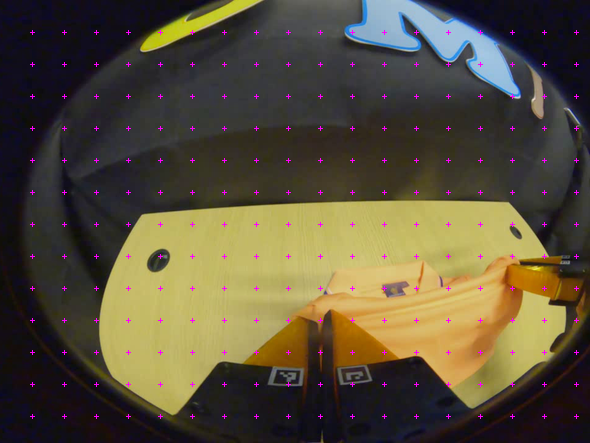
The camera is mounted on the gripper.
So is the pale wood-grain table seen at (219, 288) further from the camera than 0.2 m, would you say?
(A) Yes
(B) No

A

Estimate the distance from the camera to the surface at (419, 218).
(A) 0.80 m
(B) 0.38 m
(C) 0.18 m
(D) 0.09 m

B

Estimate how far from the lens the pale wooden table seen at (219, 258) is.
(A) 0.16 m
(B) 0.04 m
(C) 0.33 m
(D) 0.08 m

C

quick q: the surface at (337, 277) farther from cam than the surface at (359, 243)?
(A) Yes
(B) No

B

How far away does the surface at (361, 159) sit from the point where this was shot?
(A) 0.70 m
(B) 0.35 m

B

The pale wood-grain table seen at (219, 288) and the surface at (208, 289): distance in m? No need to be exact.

0.02 m

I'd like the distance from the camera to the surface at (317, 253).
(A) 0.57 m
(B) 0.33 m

B

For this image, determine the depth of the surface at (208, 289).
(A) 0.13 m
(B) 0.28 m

B

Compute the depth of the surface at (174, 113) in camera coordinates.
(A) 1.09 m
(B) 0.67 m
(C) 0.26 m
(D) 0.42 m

C

